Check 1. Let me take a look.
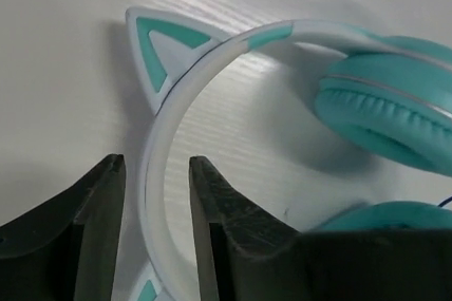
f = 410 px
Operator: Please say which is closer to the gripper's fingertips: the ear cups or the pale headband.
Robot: pale headband
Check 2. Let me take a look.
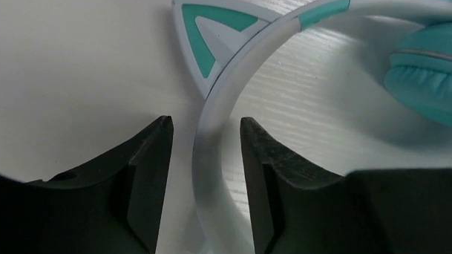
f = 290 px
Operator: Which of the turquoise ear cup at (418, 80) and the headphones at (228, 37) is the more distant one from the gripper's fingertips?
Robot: turquoise ear cup
